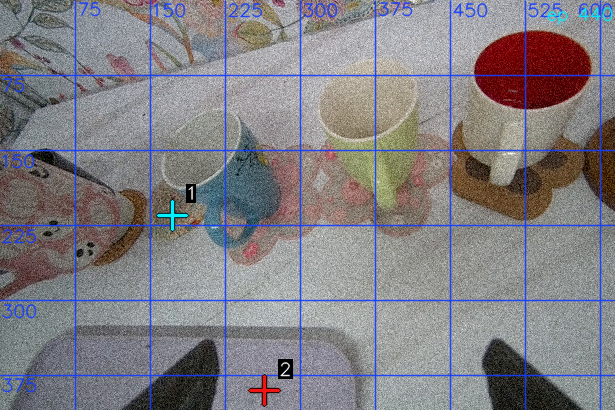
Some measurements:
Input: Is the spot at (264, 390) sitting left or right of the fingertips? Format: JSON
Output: {"result": "left"}
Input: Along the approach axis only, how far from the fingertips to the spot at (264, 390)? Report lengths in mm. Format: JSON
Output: {"result_mm": 83}
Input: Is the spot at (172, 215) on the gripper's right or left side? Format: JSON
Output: {"result": "left"}
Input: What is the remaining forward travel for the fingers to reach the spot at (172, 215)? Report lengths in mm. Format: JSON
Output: {"result_mm": 253}
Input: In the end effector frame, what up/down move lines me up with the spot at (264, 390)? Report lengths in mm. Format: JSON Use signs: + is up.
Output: {"up_mm": -162}
